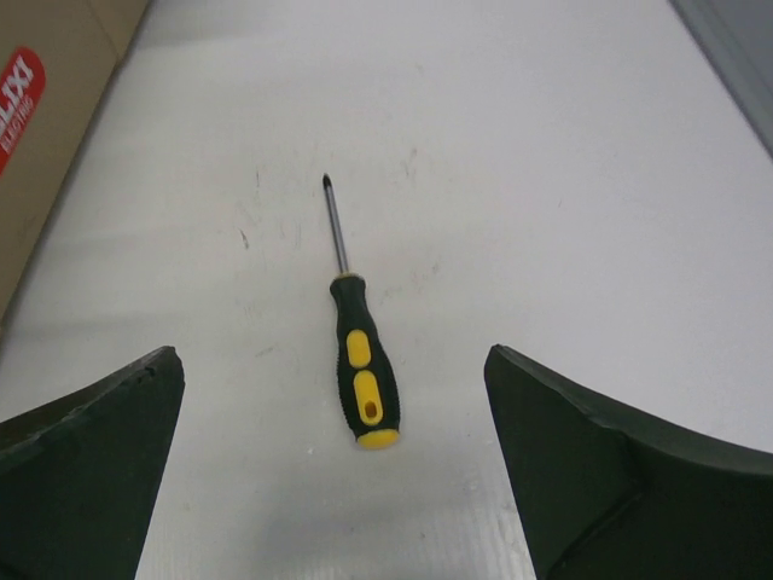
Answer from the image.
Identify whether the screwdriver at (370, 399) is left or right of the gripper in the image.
right
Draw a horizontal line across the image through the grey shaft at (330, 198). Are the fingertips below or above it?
below
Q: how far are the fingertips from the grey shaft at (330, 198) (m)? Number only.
0.162
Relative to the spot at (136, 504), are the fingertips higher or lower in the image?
higher
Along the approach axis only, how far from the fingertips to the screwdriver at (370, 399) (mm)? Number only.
24
